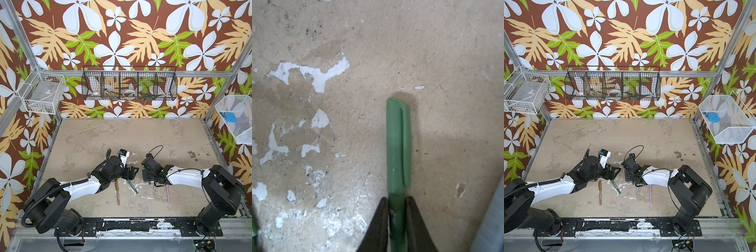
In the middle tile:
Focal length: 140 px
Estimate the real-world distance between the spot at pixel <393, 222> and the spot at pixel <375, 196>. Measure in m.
I'd say 0.022 meters.
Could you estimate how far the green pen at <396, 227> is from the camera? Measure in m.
Somewhere near 0.085 meters.
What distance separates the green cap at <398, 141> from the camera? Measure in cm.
The green cap at <398, 141> sits about 8.8 centimeters away.
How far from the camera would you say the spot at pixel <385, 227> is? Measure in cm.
Depth: 7.7 centimeters.
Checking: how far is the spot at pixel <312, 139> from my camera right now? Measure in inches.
Close to 4.6 inches.
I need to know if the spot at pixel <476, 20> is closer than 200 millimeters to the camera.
yes
